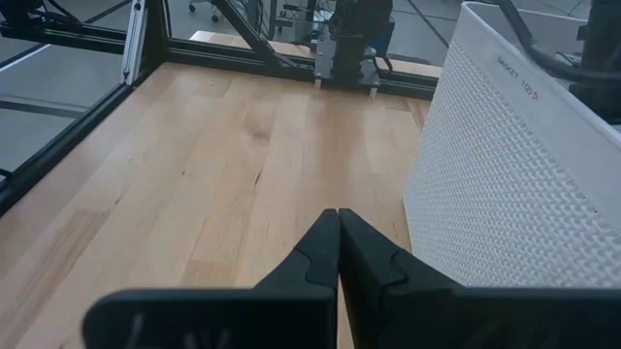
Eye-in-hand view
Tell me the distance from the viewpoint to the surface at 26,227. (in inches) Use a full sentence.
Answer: In camera coordinates, the surface at 26,227 has a depth of 11.6 inches.
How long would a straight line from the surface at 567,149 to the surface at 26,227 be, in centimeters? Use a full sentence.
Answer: The surface at 567,149 and the surface at 26,227 are 41.7 centimeters apart.
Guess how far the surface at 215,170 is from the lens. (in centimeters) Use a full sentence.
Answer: From where the picture was taken, the surface at 215,170 is about 39.0 centimeters away.
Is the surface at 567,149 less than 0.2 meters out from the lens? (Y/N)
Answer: Y
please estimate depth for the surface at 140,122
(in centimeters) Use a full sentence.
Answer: The estimated depth of the surface at 140,122 from the camera is 44.0 centimeters.
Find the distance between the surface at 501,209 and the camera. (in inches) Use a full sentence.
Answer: The camera is separated from the surface at 501,209 by 7.1 inches.
